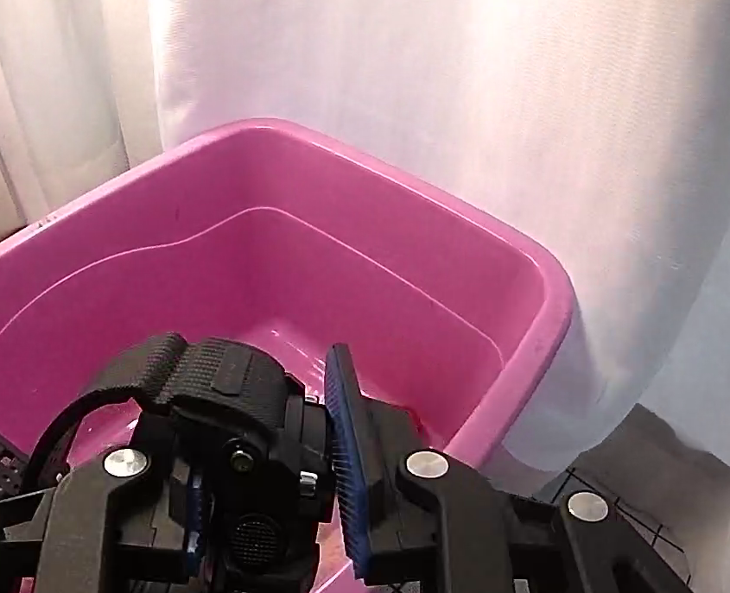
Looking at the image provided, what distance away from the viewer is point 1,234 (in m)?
0.47

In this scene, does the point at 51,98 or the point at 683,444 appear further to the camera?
the point at 51,98

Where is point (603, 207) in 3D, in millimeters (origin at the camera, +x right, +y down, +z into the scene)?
(101, -34, 204)

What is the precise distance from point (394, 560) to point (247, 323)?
375mm

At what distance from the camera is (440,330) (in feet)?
1.08

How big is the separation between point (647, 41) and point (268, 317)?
1.168 ft

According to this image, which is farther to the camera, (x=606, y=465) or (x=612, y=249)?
(x=606, y=465)

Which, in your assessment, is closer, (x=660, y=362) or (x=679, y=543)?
(x=660, y=362)

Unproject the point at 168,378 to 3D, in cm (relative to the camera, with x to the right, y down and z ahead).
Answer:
(-3.5, 1.5, 9.1)

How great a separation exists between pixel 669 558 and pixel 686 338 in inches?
7.31

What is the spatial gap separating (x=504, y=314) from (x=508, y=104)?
0.362 ft

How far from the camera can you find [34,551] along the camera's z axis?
0.06 metres

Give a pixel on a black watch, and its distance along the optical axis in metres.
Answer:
[235, 394], 0.089 metres

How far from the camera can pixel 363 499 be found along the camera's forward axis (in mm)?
80

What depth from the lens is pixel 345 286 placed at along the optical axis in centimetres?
36.9

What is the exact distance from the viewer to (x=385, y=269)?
336mm

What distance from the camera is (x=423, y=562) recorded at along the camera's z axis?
0.07 m

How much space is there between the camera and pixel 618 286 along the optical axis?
8.32 inches
